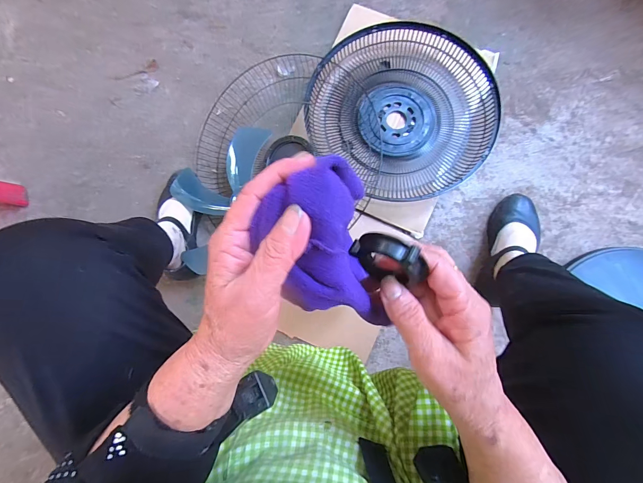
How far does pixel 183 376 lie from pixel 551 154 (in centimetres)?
82.7

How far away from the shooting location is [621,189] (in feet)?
2.194

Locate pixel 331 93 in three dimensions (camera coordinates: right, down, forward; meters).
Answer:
(0.024, -0.344, 0.710)

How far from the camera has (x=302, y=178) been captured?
17.3 centimetres

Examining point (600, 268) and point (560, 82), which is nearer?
point (600, 268)

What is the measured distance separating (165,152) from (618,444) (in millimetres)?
866

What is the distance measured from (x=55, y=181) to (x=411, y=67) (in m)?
0.882

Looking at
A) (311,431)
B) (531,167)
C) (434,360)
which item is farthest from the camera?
(531,167)

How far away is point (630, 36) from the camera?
2.329 ft

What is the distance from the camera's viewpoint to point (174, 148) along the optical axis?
72.8cm

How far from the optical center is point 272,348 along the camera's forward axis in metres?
0.513

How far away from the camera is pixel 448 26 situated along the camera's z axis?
2.461 feet

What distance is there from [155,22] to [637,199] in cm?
121.5

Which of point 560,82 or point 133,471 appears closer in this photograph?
point 133,471

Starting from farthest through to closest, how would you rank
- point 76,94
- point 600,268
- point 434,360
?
point 76,94
point 600,268
point 434,360

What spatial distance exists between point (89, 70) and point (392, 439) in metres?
1.019

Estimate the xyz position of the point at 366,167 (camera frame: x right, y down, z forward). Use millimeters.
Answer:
(103, -167, 694)

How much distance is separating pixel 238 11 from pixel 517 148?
2.464 feet

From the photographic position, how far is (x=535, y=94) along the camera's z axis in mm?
705

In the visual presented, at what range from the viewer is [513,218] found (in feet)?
2.059

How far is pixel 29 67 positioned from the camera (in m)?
0.769

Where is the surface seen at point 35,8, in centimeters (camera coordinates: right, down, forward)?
(-73.4, -59.7, 78.3)

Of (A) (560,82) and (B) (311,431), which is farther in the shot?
(A) (560,82)
